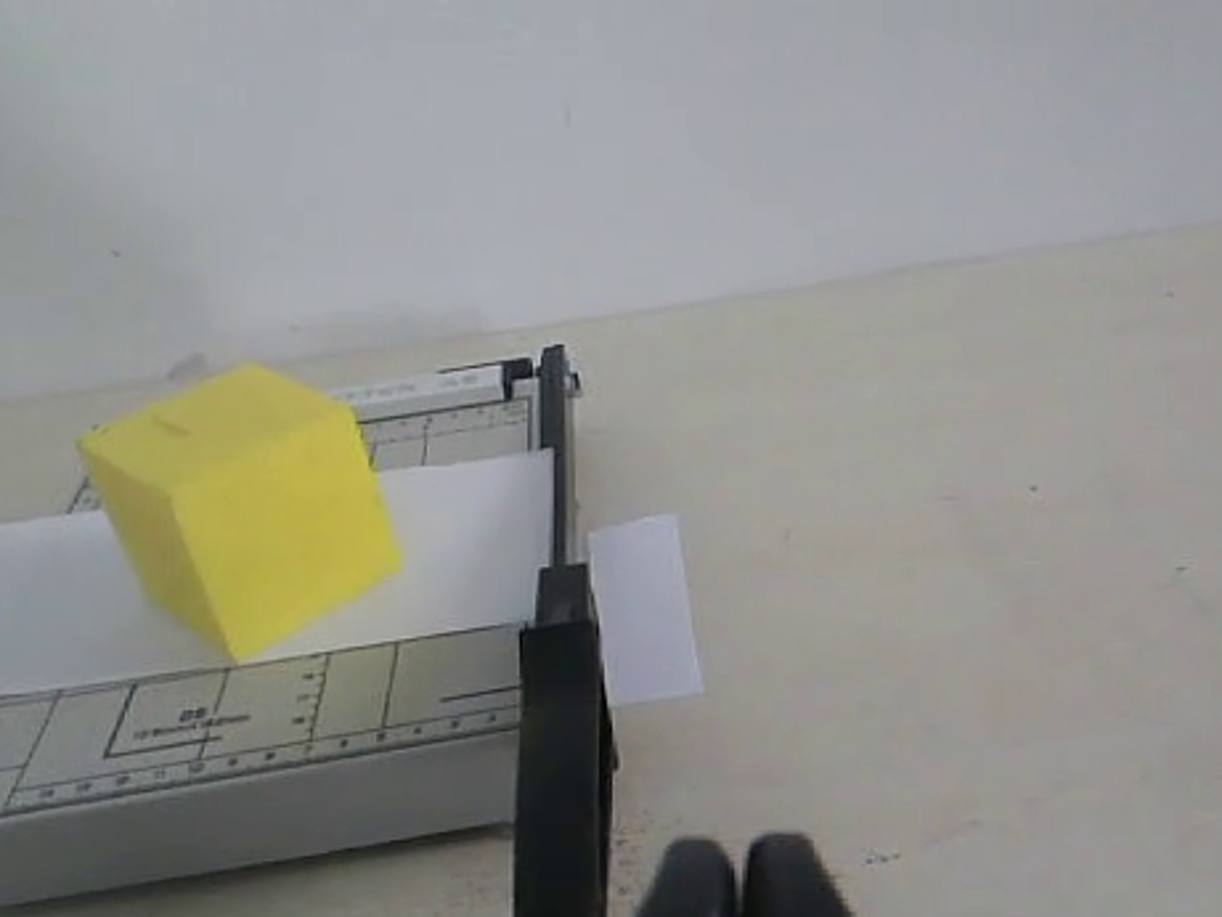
Ignore everything else; how wide is the cube, in inches? Digits only.

3.2

the depth at the cube, in inches? Digits only.

14.6

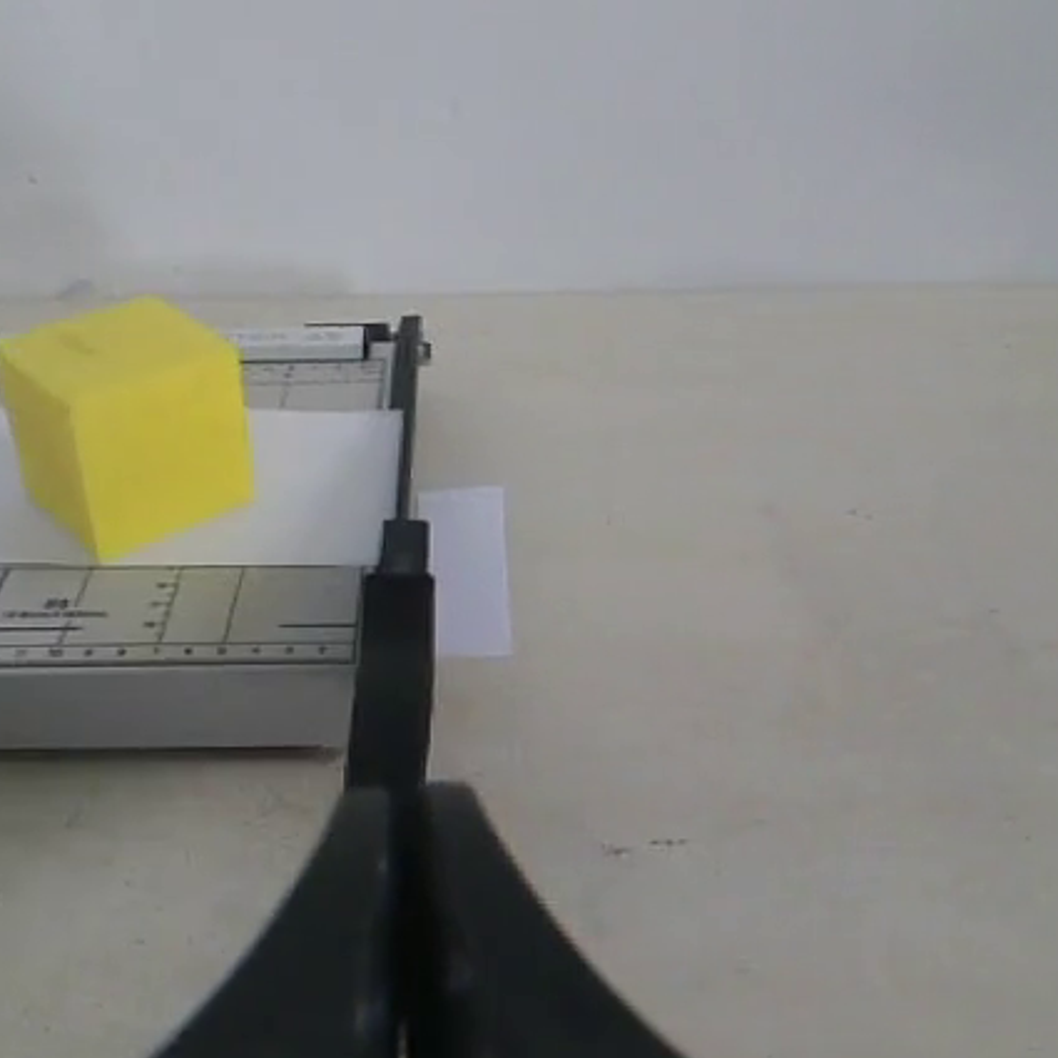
the depth at the cube, in inches? Digits only.

14.9

